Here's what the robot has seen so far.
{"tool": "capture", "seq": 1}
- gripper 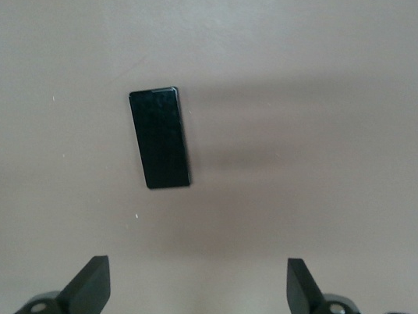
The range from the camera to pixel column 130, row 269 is 56.1 centimetres.
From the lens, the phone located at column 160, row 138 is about 46.7 centimetres away.
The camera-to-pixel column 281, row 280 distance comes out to 54.3 centimetres.
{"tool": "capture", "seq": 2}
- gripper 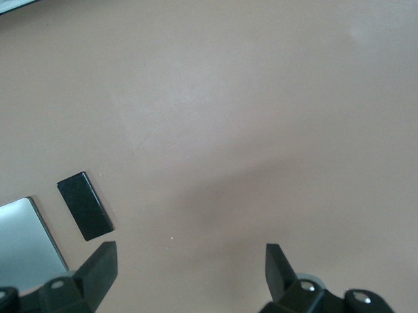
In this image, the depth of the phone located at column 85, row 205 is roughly 59.5 centimetres.
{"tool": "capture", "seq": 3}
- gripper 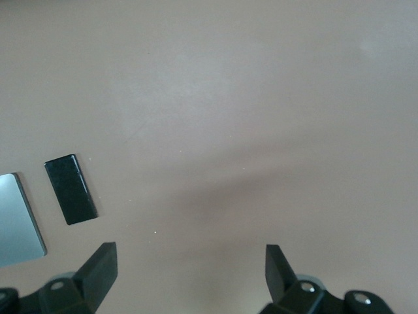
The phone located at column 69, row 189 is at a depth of 58.3 centimetres.
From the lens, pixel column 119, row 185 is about 58.5 centimetres away.
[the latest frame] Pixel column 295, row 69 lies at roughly 54.8 centimetres from the camera.
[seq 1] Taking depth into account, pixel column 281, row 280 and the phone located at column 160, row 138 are 33.6 centimetres apart.
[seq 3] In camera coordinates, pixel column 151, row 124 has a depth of 56.5 centimetres.
